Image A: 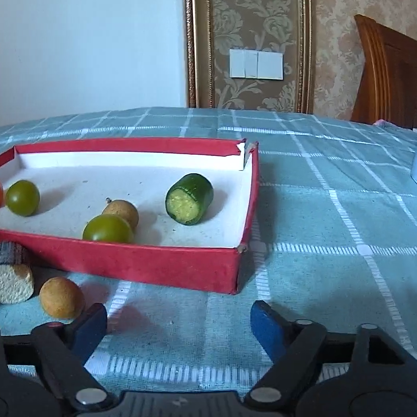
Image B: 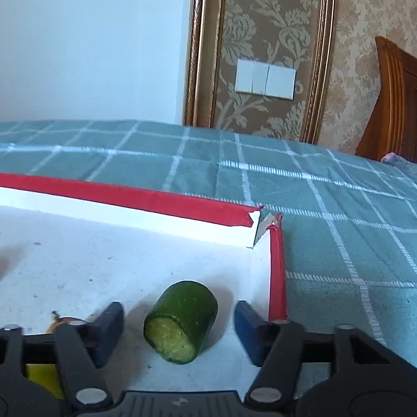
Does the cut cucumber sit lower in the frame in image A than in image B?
No
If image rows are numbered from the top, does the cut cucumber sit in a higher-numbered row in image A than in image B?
No
